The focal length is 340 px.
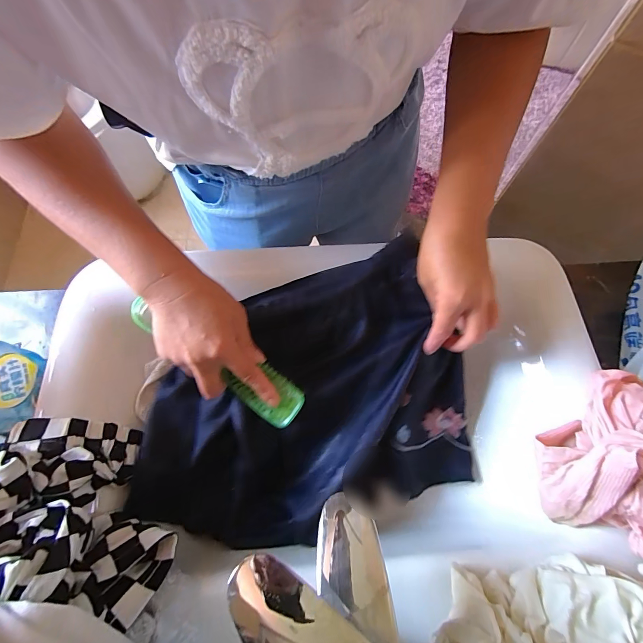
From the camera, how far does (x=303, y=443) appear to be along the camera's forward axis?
0.373m

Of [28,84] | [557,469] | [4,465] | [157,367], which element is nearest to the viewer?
[28,84]

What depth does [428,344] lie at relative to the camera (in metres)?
0.343

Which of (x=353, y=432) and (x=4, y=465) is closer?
(x=4, y=465)

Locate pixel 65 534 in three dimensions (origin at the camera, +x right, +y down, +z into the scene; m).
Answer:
(-0.175, 0.145, 0.251)

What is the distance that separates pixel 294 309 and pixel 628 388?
316mm

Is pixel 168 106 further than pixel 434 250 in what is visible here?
No

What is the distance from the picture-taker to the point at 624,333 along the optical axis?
40.2 centimetres

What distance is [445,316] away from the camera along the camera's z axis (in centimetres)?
30.6

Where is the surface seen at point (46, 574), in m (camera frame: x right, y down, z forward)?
(-0.171, 0.157, 0.229)

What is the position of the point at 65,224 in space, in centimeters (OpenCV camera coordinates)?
(-21.1, -8.0, 29.1)

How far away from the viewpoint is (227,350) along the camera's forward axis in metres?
0.311

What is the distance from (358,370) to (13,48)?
0.346 meters

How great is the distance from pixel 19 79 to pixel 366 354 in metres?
0.336

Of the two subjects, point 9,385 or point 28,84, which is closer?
point 28,84

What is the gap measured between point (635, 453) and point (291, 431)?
0.963 feet

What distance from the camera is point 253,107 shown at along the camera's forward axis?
0.738ft

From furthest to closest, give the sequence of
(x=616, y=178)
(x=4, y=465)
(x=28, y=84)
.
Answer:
(x=616, y=178) > (x=4, y=465) > (x=28, y=84)

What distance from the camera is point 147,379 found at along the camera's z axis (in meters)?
0.372

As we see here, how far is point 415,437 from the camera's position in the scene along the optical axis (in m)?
0.395

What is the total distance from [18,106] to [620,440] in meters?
0.491

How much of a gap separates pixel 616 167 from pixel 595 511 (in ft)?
1.841

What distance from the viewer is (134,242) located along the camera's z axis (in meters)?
0.288
